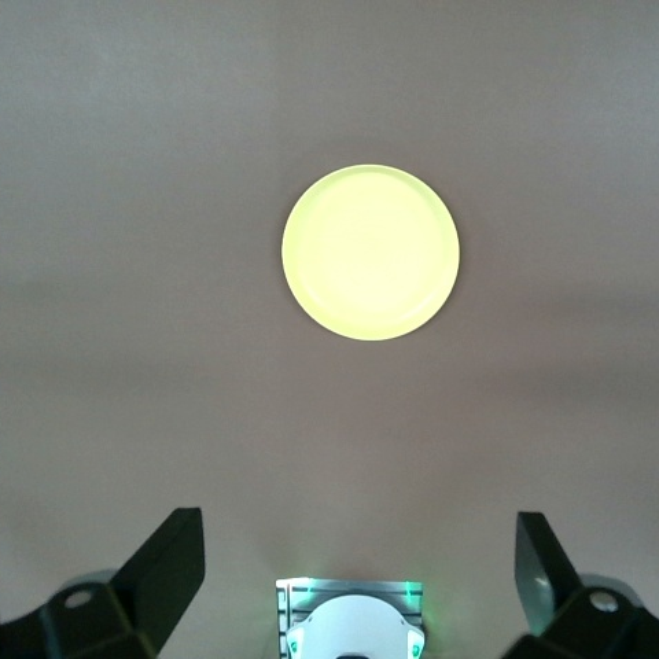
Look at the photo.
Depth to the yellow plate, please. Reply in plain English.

Somewhere near 22.3 inches.

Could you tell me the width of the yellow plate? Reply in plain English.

Probably around 7.3 inches.

